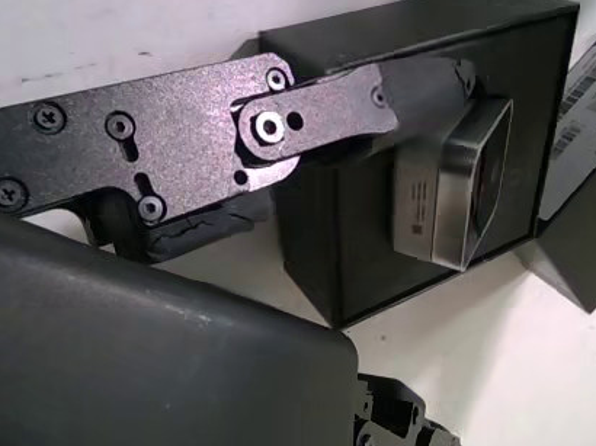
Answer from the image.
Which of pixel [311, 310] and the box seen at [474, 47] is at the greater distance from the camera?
pixel [311, 310]

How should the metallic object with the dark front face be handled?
It should be grasped gently by its metallic sides, avoiding contact with the dark face.

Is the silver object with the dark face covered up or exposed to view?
The silver object is exposed to view.

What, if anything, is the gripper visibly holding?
Nothing is clearly being held.

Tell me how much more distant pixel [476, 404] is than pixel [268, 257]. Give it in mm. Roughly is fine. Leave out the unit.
150

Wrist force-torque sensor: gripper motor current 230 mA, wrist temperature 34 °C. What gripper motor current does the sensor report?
The reported gripper motor current is 230 mA.

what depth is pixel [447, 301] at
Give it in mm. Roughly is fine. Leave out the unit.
276

